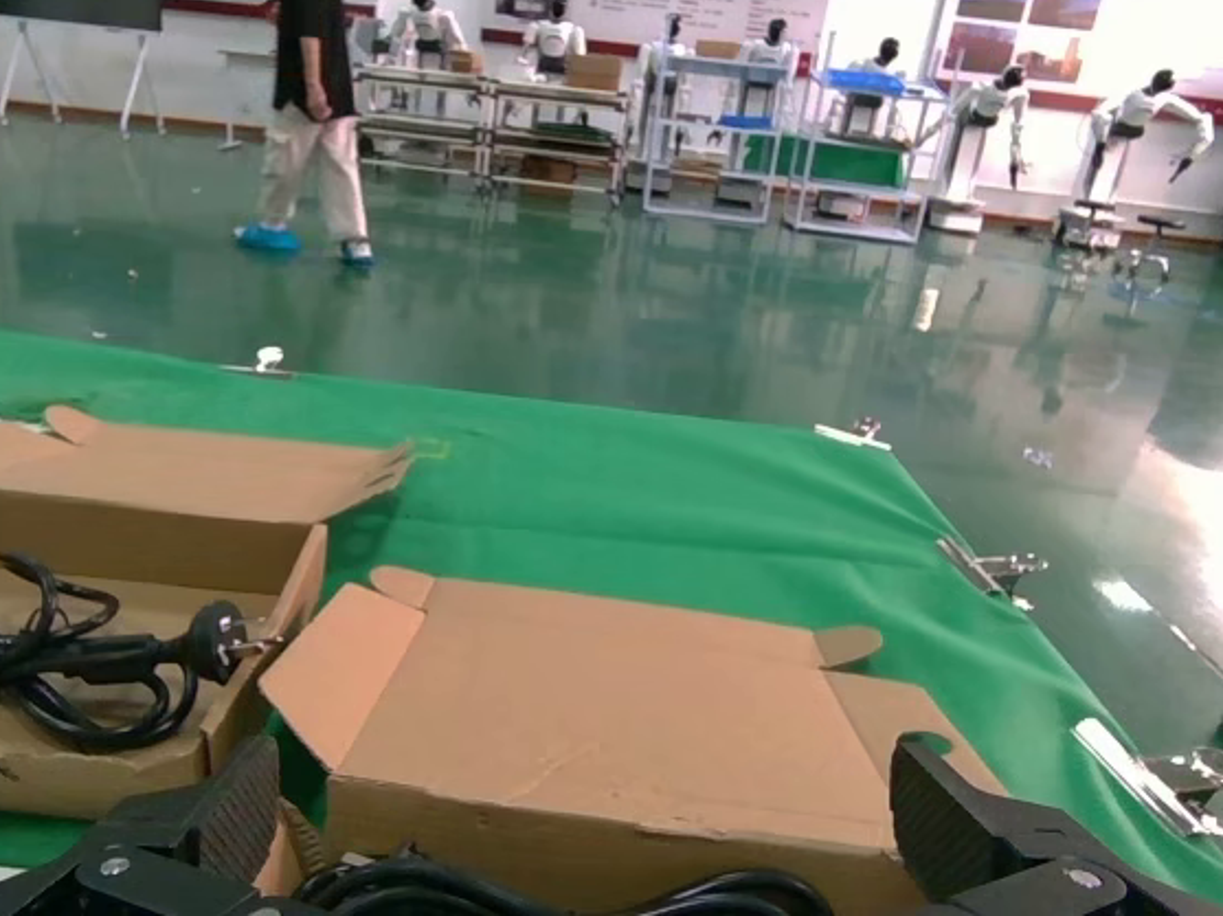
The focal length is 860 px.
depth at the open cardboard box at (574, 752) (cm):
37.3
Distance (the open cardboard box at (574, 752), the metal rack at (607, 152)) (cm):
608.0
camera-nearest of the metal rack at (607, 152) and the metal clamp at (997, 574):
metal clamp
